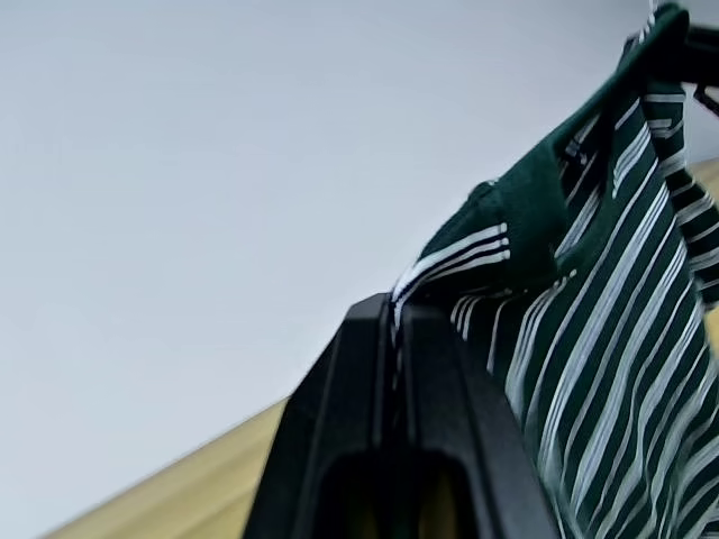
### The spot at pixel (x=142, y=299) is how far from the camera?
It's about 0.581 m away.

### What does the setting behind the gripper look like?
The setting consists of a plain, pale surface bordered by a yellowish, wood-like surface.

### How much deeper does the spot at pixel (x=655, y=396) sit in the image than the T-shirt seen at (x=606, y=337)?
It's 0.032 m deeper.

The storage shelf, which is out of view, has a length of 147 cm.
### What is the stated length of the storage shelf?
147 cm

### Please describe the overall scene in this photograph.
A black gripper extends from the bottom of the view and meets the edge of a dark green fabric item with white stripes. The fabric stretches up to the upper right corner, where another dark object is at its edge. Behind them are a plain, pale surface and areas of a yellowish, wood-like surface.

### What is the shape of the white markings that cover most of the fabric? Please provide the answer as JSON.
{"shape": "long, narrow stripes"}

### How far back from the lens is the spot at pixel (x=651, y=148)?
I'd say 0.177 m.

